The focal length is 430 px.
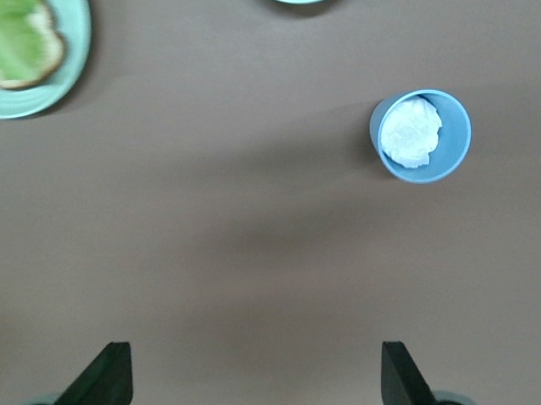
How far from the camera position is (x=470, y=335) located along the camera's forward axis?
1.703 ft

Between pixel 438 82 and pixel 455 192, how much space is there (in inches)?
4.81

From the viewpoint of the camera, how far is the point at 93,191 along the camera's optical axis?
19.09 inches

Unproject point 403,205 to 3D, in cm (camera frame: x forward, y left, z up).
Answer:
(47.3, -15.0, -0.3)

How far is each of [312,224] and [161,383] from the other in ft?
0.961

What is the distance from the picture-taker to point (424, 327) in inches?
20.42

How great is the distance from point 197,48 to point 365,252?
0.952 feet

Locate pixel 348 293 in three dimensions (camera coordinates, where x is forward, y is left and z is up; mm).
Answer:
(509, -94, -109)

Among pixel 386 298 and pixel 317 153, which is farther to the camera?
pixel 386 298

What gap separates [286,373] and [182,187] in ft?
0.896

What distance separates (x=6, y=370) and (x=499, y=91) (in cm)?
68.6

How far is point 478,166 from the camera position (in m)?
0.456

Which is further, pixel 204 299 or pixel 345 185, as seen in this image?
pixel 204 299

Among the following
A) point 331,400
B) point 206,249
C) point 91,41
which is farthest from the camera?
point 331,400

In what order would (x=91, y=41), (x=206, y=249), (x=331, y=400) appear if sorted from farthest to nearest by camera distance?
(x=331, y=400)
(x=206, y=249)
(x=91, y=41)

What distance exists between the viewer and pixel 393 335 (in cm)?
52.4

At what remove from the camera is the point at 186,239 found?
497mm

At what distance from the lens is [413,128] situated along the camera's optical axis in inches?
16.07

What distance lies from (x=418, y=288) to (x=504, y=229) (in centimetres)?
11.9

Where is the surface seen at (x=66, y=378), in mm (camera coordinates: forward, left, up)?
(565, 266, -229)

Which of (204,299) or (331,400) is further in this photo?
(331,400)

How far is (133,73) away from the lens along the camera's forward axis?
0.444m

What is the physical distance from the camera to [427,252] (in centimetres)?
48.9
